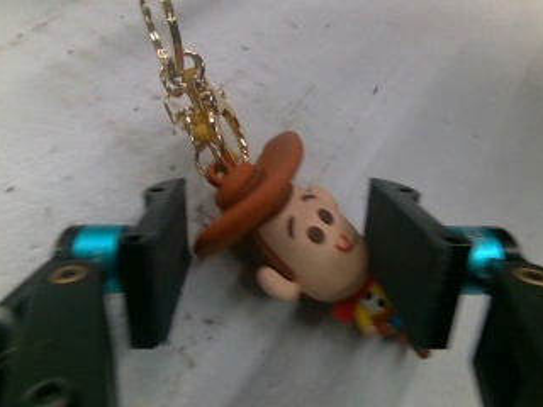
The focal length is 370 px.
* **closer to camera (pixel (56, 253) vs pixel (338, 156)):** Pixel (56, 253)
* **pixel (442, 307) camera range:** 72 millimeters
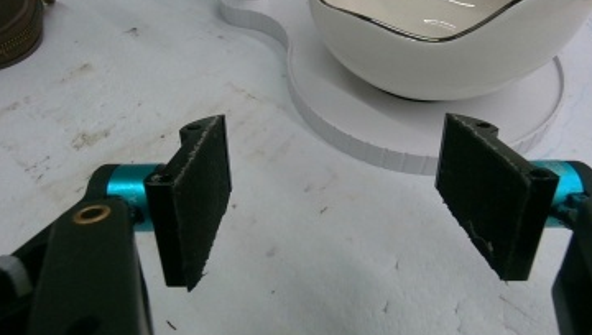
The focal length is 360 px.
* **closer to camera (pixel (523, 145) vs pixel (313, 329)):** Pixel (313, 329)
* **pixel (341, 250) camera range:** 160 millimeters
